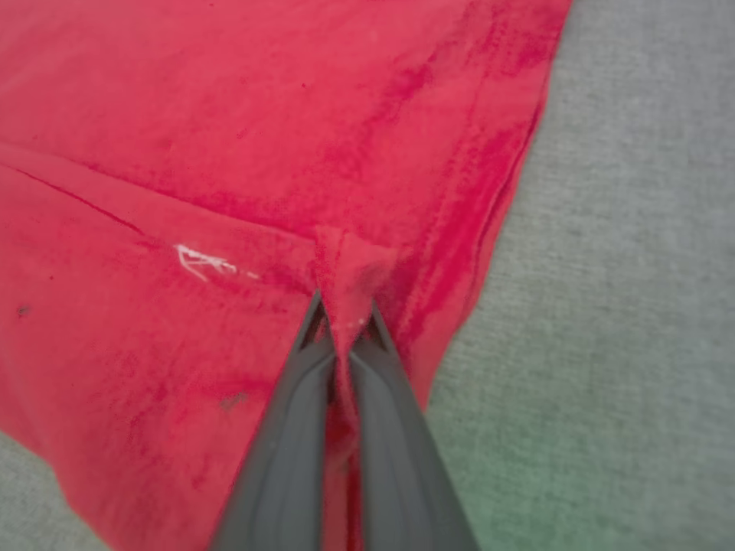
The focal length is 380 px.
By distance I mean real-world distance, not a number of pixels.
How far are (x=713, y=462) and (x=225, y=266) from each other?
0.13m

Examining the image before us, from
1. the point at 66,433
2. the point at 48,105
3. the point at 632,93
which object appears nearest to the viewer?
the point at 66,433

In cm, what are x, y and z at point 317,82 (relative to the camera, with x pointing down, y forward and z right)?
(-6.8, 12.9, -1.8)

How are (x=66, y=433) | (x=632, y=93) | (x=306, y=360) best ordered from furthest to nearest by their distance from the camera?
(x=632, y=93) → (x=66, y=433) → (x=306, y=360)

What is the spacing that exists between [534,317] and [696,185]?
6.2cm

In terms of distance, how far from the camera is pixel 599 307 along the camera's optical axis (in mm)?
101

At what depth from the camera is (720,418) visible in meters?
0.09

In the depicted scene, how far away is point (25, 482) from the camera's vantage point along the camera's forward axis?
102 millimetres

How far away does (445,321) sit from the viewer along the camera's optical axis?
0.10 meters

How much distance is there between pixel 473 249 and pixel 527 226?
0.02 m

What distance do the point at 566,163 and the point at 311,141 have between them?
3.06 inches

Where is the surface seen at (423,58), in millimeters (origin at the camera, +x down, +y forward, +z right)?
(-74, 128, 19)

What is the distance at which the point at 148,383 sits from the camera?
0.10 meters

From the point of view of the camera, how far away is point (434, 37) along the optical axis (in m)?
0.13

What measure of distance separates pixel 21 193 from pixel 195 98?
0.07 meters

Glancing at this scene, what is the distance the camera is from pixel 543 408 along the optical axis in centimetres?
9.5

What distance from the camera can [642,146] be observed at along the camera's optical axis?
11.4 cm

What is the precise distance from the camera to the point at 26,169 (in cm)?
12.7

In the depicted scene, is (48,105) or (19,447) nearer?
(19,447)

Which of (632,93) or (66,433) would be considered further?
(632,93)

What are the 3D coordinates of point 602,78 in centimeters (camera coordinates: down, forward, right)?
(-6.4, 12.3, 7.6)
